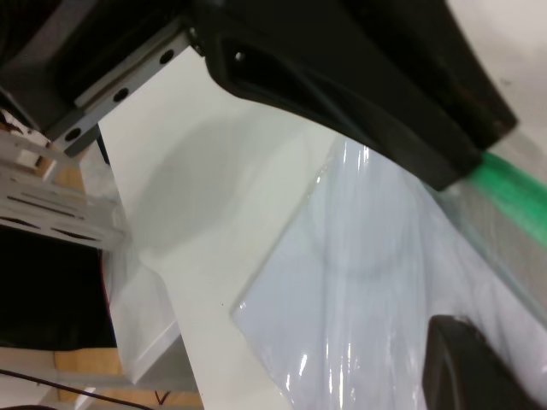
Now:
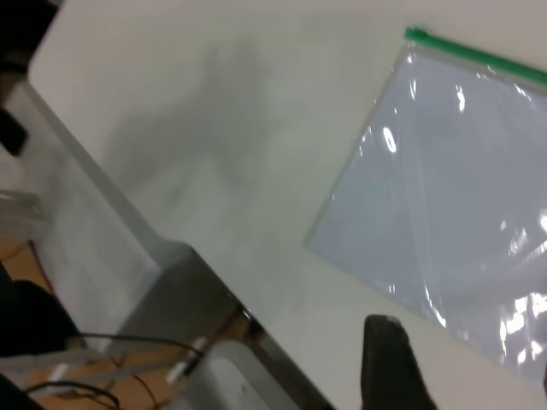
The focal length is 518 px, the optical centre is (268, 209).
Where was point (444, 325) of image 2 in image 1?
out of view
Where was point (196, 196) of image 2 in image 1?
[181, 229]
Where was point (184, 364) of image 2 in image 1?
out of view
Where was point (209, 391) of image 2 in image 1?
out of view
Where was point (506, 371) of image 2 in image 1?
out of view
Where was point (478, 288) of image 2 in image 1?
out of view
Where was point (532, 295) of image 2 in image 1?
out of view
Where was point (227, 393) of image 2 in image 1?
out of view
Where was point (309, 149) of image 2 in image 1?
[302, 192]
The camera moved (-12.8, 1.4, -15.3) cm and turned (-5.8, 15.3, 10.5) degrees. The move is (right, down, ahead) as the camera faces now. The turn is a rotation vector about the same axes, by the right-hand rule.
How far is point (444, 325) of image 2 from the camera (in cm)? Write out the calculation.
Same point in image 1: out of view, so can't triangulate
Estimated depth: about 45.4 cm
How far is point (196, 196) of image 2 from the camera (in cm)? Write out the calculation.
Same point in image 1: (181, 229)
Lens distortion: small
Corrected for the turn = (181, 229) rotated by (5.8, -15.3, -10.5) degrees = (30, 206)
Disparity in x = 30 - 196 = -166 px
Pixels from centre = 30 - 268 = -238 px
Depth = (focal length * move right - pixels from centre * move ahead) / disparity = (518 * (-12.8) - (-238) * (-15.3)) / (-166) = (-6630.4 - 3641.4) / (-166) = -10271.8 / (-166) = 61.9 cm
